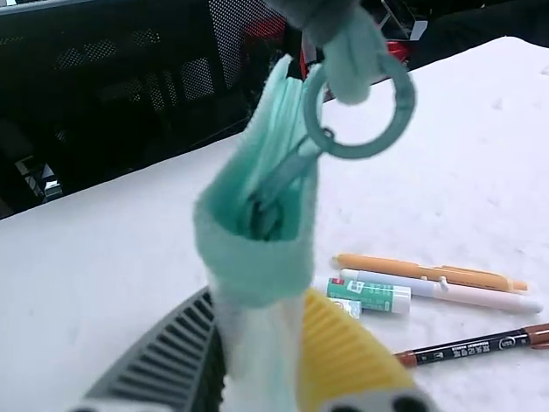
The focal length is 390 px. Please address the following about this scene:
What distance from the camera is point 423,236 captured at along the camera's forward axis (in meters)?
0.340

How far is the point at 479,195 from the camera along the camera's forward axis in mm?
371

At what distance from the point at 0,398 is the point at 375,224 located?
1.050 feet

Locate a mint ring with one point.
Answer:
(361, 108)

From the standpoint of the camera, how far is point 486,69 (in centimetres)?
56.8

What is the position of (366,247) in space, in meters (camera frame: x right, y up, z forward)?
(0.079, -0.035, 0.339)

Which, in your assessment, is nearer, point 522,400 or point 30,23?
point 522,400

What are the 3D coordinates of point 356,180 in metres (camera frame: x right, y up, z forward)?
(0.085, 0.026, 0.411)

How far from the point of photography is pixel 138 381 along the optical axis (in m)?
0.105

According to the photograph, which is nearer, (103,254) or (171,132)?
(103,254)

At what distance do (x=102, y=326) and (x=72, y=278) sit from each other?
0.070m

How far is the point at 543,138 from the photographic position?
42.6 centimetres

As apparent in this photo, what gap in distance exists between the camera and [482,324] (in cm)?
27.2

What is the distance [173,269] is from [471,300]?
23.9 centimetres

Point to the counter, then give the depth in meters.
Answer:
(98,257), 0.372 meters

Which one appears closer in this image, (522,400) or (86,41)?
(522,400)

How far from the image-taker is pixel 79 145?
0.586 m

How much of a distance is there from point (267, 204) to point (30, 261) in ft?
1.126

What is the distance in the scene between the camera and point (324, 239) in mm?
353
